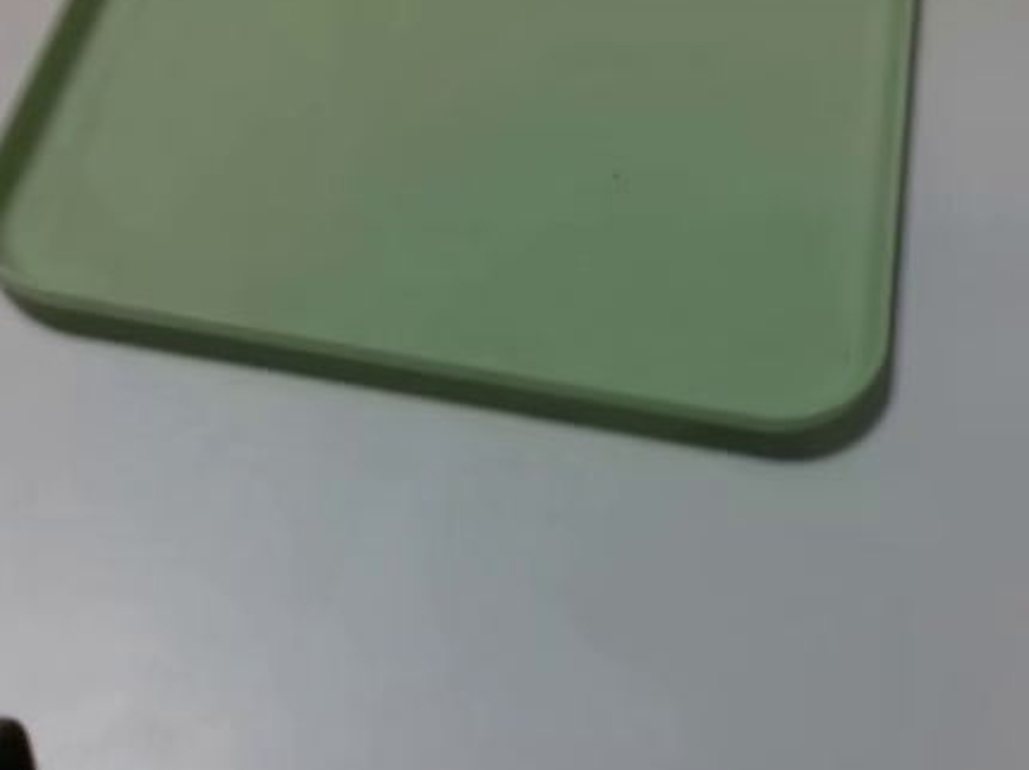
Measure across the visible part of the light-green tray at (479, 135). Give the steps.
True span: about 24.9 cm
Opposite edges: (22, 96), (902, 165)
Apparent span = sqrt((902 - 22)^2 + (165 - 96)^2) = 883 px
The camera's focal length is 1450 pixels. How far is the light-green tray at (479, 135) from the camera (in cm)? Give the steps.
Depth = focal length * true span / apparent span = 1450 * 24.9 / 883 = 40.9 cm
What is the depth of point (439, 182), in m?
0.408
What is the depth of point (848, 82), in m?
0.433
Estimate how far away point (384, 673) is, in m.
0.344
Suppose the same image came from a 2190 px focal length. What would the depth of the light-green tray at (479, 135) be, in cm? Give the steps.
Depth = focal length * true span / apparent span = 2190 * 24.9 / 883 = 61.8 cm
